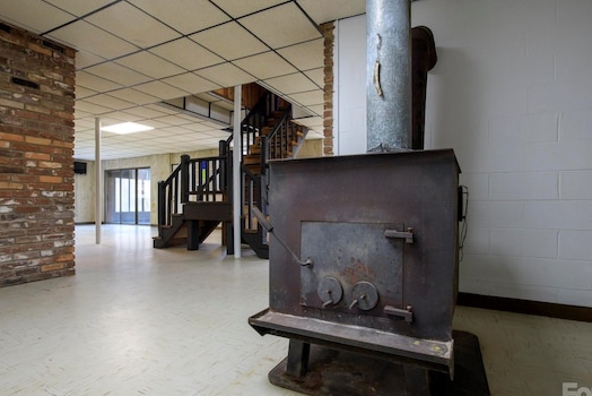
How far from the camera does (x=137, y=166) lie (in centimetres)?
1231

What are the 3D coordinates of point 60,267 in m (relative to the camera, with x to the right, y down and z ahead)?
(-2.63, 0.79, 3.65)

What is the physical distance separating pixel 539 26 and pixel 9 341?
4.25m

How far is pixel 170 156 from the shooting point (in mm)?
11433

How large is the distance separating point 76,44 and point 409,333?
4.50 metres

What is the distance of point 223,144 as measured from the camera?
626 centimetres

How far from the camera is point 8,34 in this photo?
3.38 metres

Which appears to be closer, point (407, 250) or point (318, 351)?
point (407, 250)

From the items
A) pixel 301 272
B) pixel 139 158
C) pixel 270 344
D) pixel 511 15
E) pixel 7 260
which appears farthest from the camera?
pixel 139 158

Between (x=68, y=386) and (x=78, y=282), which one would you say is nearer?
(x=68, y=386)

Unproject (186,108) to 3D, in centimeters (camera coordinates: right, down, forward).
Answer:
(-220, -183, 658)

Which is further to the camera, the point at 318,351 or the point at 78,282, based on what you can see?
the point at 78,282

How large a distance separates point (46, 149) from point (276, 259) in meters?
3.40

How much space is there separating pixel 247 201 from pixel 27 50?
3.23 m

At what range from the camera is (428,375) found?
50.0 inches

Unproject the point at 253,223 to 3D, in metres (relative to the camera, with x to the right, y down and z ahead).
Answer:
(-0.82, 0.52, 6.25)

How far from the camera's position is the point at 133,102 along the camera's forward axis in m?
5.79

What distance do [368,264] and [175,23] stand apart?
3185mm

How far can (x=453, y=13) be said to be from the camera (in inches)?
102

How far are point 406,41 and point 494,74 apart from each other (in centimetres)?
138

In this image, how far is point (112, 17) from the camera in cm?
321

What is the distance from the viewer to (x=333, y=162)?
4.69 feet

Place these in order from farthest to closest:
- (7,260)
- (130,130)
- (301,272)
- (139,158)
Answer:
(139,158)
(130,130)
(7,260)
(301,272)
